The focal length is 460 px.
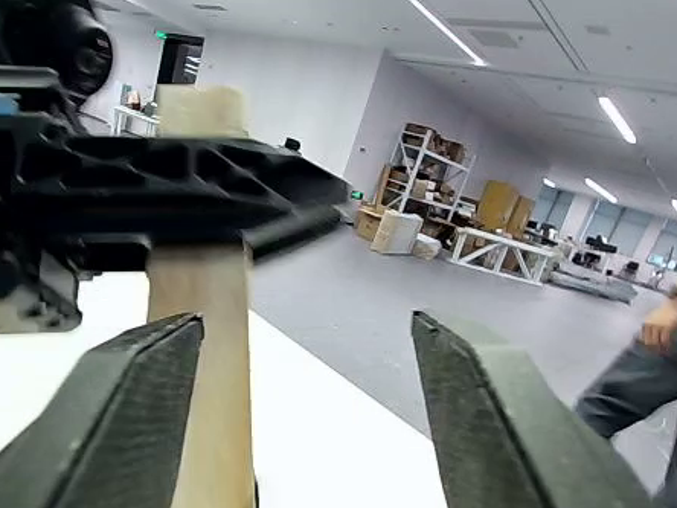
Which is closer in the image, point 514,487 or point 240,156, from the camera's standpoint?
point 514,487

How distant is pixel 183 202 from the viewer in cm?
13.1

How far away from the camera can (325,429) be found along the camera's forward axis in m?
0.446

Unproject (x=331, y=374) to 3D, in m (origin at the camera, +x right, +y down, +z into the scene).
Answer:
(-0.008, 0.152, 0.571)

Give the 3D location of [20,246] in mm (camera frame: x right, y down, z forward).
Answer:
(-88, -2, 122)

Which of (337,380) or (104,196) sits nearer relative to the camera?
(104,196)

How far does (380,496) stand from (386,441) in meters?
0.088

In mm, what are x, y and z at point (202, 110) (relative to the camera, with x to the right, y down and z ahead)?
(-46, -47, 156)

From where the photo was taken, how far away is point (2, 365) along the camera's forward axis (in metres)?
0.379

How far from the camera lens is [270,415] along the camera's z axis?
1.442ft

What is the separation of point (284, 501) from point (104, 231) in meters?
0.284

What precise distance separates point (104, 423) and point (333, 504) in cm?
34.0

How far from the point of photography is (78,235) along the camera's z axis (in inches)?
4.95

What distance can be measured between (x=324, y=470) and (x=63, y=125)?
34.4 cm

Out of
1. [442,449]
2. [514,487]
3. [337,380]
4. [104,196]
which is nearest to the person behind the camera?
[514,487]

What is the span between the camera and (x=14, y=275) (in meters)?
0.115

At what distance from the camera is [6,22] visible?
0.174m

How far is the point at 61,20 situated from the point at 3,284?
0.412 feet

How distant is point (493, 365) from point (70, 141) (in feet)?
0.421

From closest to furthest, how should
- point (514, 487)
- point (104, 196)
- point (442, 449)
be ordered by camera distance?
point (514, 487)
point (442, 449)
point (104, 196)

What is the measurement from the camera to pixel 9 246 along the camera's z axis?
12.0 centimetres

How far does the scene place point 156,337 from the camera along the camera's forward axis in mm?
77
